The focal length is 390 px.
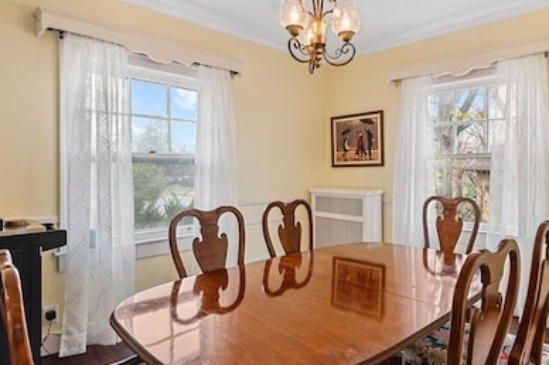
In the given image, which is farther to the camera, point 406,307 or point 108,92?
point 108,92

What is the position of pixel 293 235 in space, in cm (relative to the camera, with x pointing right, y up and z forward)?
(14, -34, 248)

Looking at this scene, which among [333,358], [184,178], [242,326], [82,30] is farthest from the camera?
[184,178]

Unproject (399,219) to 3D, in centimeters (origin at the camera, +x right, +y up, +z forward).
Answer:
(123, -36, 360)

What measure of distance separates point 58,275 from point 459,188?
3.19 metres

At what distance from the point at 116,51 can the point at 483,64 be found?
2.87 m

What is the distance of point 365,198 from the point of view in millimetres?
3757

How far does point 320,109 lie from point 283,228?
91.8 inches

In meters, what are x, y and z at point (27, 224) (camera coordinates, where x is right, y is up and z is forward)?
(-1.48, -0.25, 2.60)

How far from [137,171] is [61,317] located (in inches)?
44.1

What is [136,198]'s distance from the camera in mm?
3225

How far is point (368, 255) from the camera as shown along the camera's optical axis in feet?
7.25

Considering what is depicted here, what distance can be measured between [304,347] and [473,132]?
2.82 m

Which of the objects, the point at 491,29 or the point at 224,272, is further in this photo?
the point at 491,29

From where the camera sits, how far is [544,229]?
116 centimetres

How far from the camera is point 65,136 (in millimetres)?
2789

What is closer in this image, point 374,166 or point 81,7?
point 81,7

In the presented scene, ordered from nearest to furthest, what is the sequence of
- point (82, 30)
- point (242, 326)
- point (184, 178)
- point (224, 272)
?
point (242, 326)
point (224, 272)
point (82, 30)
point (184, 178)

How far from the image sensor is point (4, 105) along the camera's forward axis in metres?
2.65

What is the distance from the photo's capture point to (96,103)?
2.86 meters

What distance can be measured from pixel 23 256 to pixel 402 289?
2.03m

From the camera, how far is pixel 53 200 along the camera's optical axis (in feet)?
9.25

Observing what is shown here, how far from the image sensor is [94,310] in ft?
9.49
